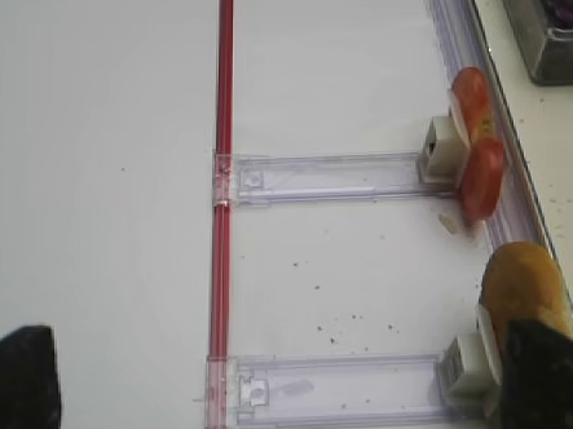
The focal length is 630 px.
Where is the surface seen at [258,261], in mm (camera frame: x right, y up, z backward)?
(-17, -28, -375)

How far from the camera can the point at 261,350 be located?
343 millimetres

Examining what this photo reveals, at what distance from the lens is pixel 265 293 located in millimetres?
363

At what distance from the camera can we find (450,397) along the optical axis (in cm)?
31.7

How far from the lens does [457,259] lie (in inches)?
14.72

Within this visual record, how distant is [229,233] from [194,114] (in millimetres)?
102

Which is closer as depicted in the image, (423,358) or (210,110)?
(423,358)

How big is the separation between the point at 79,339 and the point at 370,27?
1.016 feet

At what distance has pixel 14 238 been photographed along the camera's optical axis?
15.20 inches

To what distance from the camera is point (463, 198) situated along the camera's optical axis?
0.376 metres

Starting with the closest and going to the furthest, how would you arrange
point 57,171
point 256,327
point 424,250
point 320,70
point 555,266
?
point 555,266
point 256,327
point 424,250
point 57,171
point 320,70

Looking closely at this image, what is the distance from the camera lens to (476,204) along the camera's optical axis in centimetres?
35.6

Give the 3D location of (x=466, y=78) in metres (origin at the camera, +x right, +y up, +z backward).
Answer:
(0.106, 0.080, -0.377)

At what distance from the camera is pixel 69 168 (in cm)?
41.5

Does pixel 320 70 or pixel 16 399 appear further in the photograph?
pixel 320 70

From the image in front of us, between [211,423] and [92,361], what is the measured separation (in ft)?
0.244

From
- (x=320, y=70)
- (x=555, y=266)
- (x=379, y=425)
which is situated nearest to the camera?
(x=555, y=266)

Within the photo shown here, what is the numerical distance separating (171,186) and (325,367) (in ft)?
0.503

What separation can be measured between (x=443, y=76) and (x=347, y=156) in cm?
10.2

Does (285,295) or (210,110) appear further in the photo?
(210,110)

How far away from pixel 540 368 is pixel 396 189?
0.988ft

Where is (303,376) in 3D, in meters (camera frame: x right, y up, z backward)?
(0.009, -0.086, -0.335)

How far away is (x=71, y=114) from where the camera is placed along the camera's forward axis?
44.2 cm
